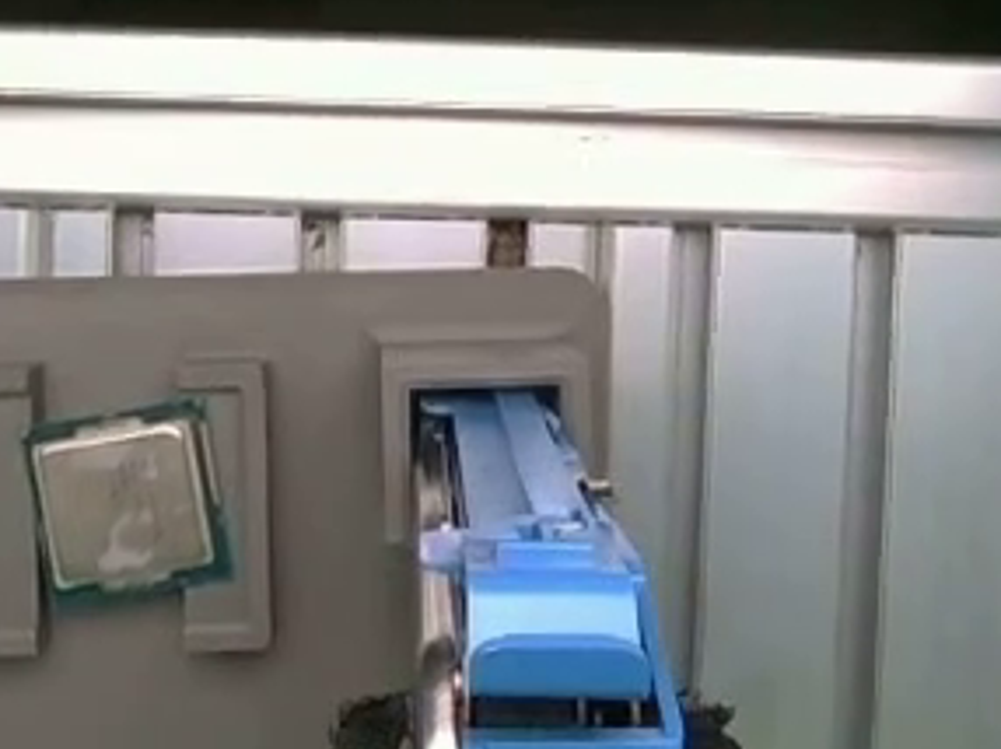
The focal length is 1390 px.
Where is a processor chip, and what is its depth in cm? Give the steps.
Pixel: (127, 481)
Opposite edges: (113, 416), (143, 592)
Span in pixels = √((143 − 113)² + (592 − 416)²) = 179 px
True span ≈ 3.6 cm
Depth = focal length × true span ÷ span in pixels = 1390 × 3.6 ÷ 179 = 28.0 cm
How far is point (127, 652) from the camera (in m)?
0.291
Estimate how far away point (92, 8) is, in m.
1.101
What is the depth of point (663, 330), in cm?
29.9
